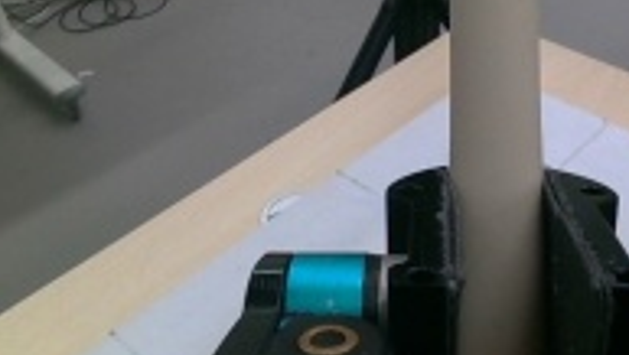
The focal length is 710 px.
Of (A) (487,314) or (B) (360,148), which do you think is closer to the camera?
(A) (487,314)

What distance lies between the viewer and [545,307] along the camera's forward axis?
3.61 inches

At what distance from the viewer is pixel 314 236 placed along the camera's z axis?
51.6 cm

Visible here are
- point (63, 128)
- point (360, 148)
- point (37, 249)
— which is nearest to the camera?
point (360, 148)

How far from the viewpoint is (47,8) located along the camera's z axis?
7.397ft

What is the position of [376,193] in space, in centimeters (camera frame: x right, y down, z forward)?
(5.0, 1.3, 54.2)

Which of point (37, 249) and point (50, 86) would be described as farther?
point (50, 86)

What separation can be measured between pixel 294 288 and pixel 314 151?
52.3 cm

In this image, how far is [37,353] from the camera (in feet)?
1.530

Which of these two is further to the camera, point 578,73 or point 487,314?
point 578,73

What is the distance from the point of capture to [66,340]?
47.3 centimetres

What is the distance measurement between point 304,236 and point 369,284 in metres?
0.439

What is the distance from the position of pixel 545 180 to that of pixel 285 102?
1691 mm

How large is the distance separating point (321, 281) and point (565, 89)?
618 millimetres

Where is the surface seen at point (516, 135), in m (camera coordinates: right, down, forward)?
(0.027, -0.006, 0.091)

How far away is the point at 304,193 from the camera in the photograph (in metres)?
0.552

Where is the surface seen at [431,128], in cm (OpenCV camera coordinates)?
(10.2, -4.2, 59.7)

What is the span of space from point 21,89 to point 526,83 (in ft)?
6.507

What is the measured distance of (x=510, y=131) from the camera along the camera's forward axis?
9.1 cm

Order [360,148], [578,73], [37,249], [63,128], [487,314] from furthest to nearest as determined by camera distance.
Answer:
[63,128] > [37,249] > [578,73] > [360,148] > [487,314]

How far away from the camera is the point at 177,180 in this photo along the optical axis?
5.206 feet

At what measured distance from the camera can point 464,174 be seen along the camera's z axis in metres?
0.093
